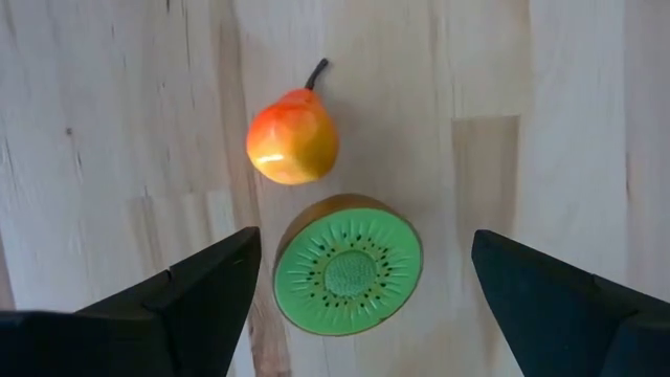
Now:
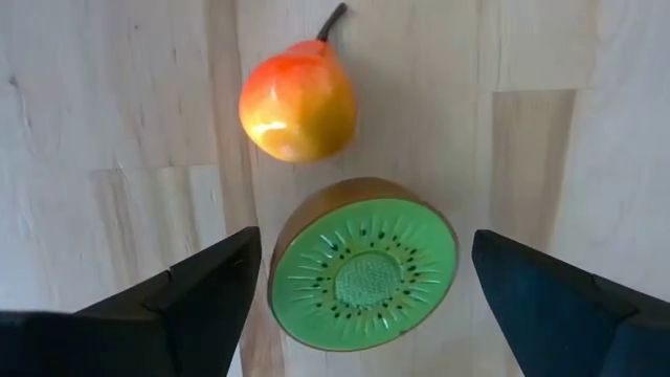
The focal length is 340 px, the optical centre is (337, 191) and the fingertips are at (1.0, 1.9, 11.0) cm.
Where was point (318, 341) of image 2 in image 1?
[313, 327]
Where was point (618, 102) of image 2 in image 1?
[555, 123]
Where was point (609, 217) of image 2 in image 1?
[561, 216]
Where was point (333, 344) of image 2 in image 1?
[325, 329]
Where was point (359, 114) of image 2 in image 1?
[341, 144]
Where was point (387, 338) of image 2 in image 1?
[370, 324]
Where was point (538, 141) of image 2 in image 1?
[492, 158]
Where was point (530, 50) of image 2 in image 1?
[478, 86]
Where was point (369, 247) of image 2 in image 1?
[350, 247]
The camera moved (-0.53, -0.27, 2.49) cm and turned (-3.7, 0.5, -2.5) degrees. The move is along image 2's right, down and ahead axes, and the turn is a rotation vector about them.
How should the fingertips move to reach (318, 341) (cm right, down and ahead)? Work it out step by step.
Same point in image 1: (313, 327)
Lens distortion: small
Corrected for the turn = (313, 327) rotated by (3.7, -0.5, 2.5) degrees = (305, 301)
Parallax in y = 301 - 341 = -40 px
Pixels from centre = 301 - 191 = 110 px
Depth = (focal length · move down - pixels from centre · move ahead) / parallax = (340 · (-0.27) - 110 · 2.49) / (-40) = (-91.8 - 273.9) / (-40) = -365.7 / (-40) = 9.1 cm
Right of the camera = (x - centre x) · depth / focal length = (318 - 337) · 9.1 / 340 = -0.5 cm
Down from the camera = (y - centre y) · depth / focal length = (341 - 191) · 9.1 / 340 = 4.0 cm
Offset = (right, down, depth) - fingertips = (-0.5, 4.0, 9.1) - (1.0, 1.9, 11.0) = (-1.5, 2.1, -1.9) cm
Would closing now pinch that exact spot? maybe
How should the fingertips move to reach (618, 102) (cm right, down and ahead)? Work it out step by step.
Same point in image 1: (555, 123)
Lens distortion: small
Corrected for the turn = (555, 123) rotated by (3.7, -0.5, 2.5) degrees = (557, 110)
Parallax in x = 557 - 618 = -61 px
Pixels from centre = 557 - 337 = 220 px
Depth = (focal length · move right - pixels from centre · move ahead) / parallax = (340 · (-0.53) - 220 · 2.49) / (-61) = (-180.2 - 547.8) / (-61) = -728 / (-61) = 11.9 cm
Right of the camera ≈ 10.0 cm
Down from the camera ≈ -3.2 cm
Offset = (right, down, depth) - fingertips = (10.0, -3.2, 11.9) - (1.0, 1.9, 11.0) = (9.0, -5.1, 0.9) cm
Would closing now pinch that exact spot? no
